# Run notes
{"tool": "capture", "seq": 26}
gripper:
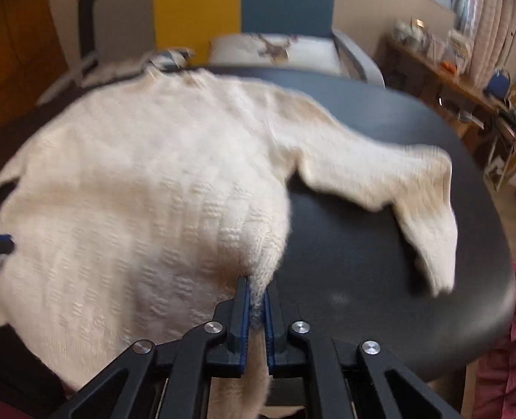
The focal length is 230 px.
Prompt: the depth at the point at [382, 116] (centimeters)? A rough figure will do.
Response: 26

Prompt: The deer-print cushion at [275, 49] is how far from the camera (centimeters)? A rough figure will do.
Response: 59

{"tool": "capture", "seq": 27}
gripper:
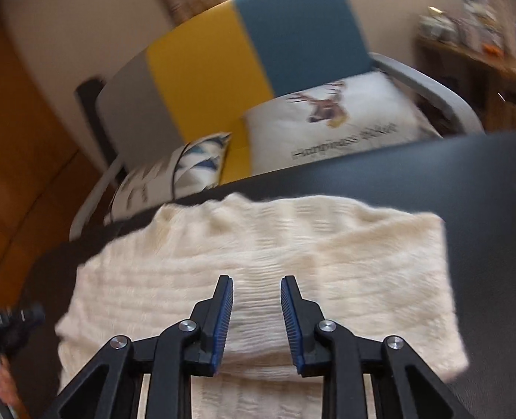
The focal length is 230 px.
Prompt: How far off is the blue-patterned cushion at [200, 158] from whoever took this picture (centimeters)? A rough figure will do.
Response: 70

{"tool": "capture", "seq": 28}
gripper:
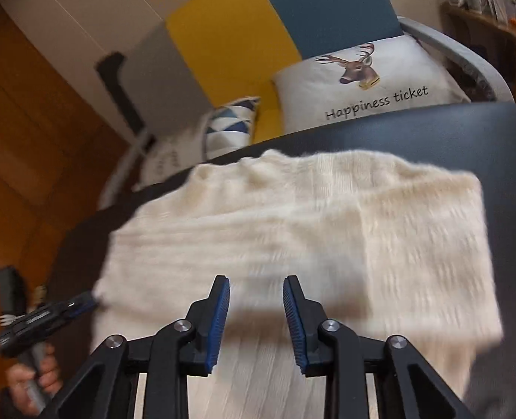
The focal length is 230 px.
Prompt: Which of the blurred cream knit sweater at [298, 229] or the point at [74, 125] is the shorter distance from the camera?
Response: blurred cream knit sweater at [298, 229]

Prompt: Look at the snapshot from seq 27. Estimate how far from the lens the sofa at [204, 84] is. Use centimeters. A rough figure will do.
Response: 71

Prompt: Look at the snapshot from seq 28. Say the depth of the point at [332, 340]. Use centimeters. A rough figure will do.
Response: 7

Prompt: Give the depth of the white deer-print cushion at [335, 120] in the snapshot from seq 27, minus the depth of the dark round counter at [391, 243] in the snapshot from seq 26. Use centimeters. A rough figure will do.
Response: 36

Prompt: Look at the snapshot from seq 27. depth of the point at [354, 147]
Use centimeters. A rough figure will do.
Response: 50

